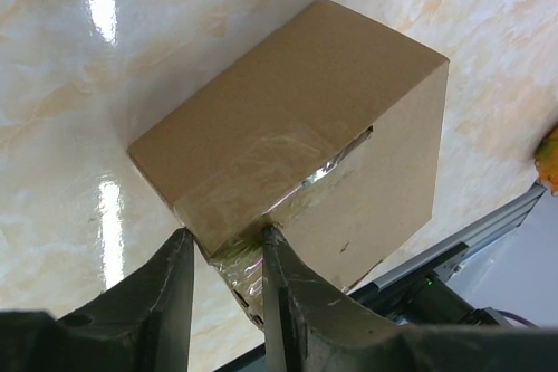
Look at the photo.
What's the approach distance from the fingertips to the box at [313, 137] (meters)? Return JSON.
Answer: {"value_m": 0.021}
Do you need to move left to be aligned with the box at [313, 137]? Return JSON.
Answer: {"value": false}
